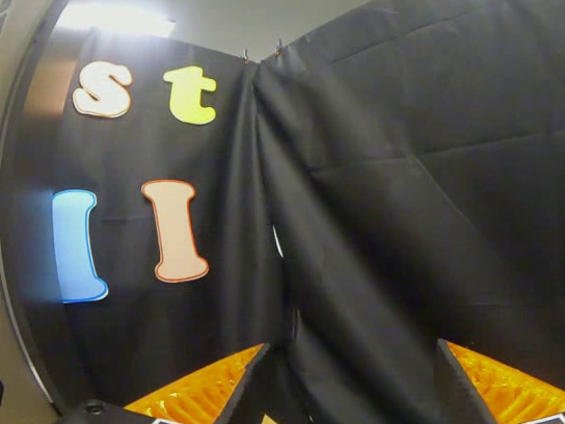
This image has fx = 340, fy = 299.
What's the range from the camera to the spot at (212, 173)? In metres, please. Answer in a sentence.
Its depth is about 1.018 m.

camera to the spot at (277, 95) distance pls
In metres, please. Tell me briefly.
Looks like 1.113 m.

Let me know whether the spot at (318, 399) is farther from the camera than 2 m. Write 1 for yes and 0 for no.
0

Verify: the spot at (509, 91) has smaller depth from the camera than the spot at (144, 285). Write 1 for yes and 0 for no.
1

